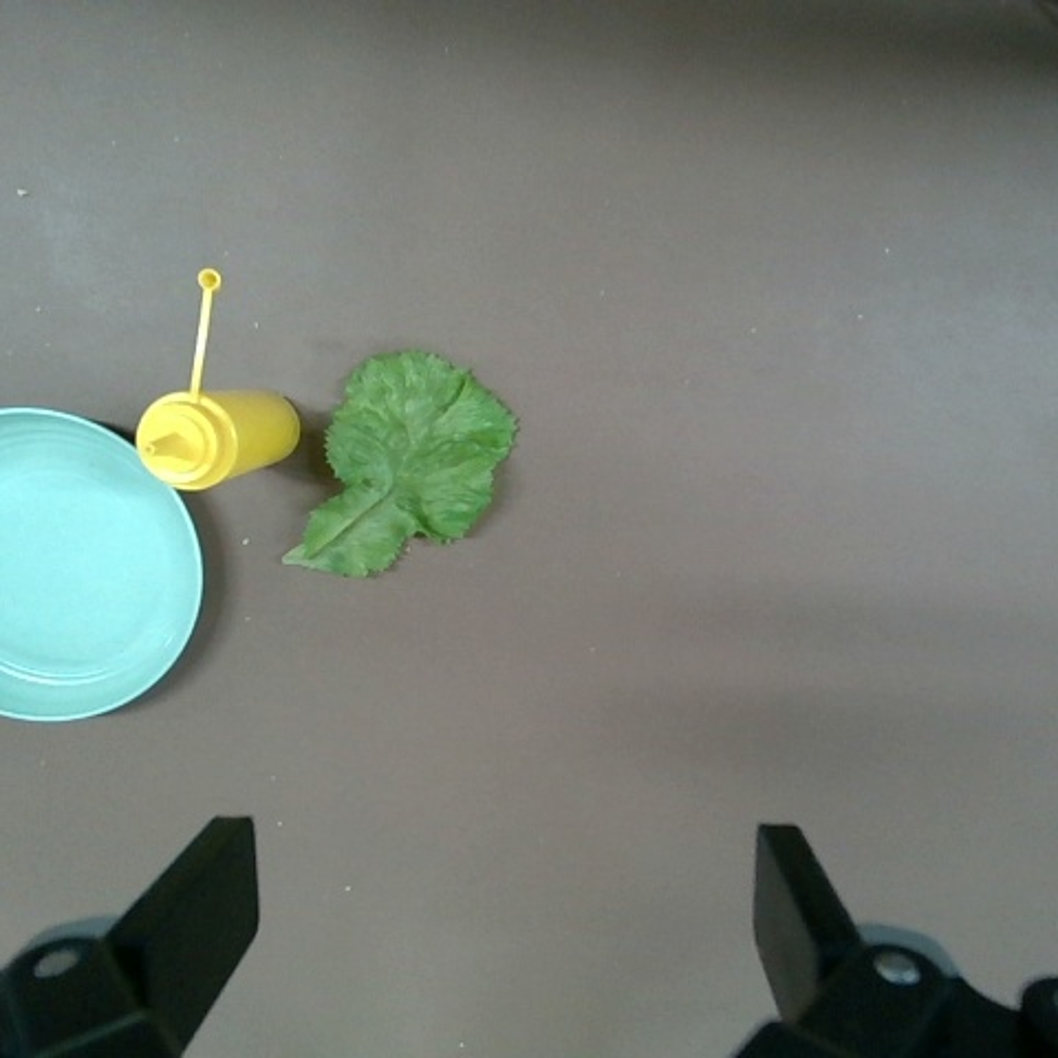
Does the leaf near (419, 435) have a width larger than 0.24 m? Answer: no
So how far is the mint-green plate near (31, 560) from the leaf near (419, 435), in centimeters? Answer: 26.1 cm
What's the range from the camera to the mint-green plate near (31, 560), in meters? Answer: 0.539 m
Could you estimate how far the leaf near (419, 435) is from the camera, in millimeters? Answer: 540 mm
